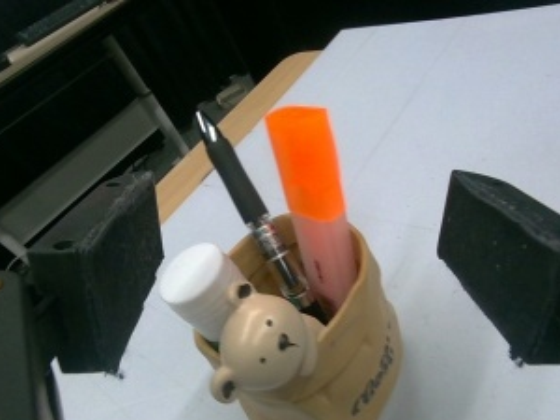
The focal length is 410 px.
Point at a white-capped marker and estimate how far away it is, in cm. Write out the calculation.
Position in the image: (195, 280)
Endpoints: (178, 315), (231, 262)
Apparent span = sqrt((231 - 178)^2 + (315 - 262)^2) = 75 px
True span ≈ 2.4 cm
Depth = focal length * true span / apparent span = 410 * 2.4 / 75 = 13.1 cm
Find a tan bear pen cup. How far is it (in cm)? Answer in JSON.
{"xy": [333, 374], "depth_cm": 14.1}
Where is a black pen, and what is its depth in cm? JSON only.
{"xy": [234, 178], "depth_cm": 17.5}
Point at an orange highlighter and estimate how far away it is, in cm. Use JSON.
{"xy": [314, 187], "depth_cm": 14.5}
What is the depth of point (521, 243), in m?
0.081
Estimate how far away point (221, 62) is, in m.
2.254
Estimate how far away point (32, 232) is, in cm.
145.4
